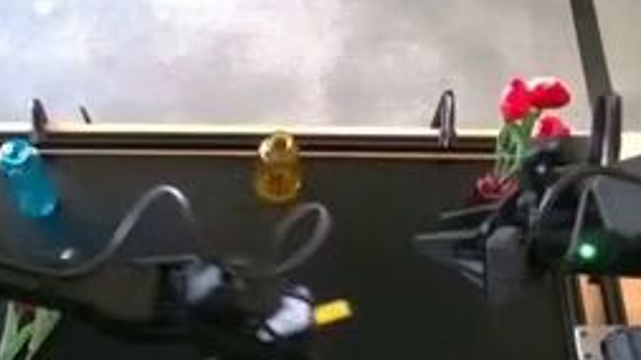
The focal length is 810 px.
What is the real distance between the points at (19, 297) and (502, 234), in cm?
41.8
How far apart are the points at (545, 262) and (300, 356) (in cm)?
30.8
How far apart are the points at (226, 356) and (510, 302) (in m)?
0.313
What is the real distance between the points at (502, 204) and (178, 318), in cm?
30.8
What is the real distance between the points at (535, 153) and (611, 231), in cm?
8.3
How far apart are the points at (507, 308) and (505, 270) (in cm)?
3.0
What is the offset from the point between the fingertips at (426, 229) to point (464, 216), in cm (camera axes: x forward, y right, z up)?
0.6, 3.5, 1.1
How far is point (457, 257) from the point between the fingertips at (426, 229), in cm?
5.5
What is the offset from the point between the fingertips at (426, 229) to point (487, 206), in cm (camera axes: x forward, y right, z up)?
-0.5, 5.2, 2.0
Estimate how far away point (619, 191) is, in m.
0.539
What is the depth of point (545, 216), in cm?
62.0
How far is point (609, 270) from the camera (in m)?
0.616
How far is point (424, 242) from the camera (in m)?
0.677
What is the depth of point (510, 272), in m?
0.583
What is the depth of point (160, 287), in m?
0.779
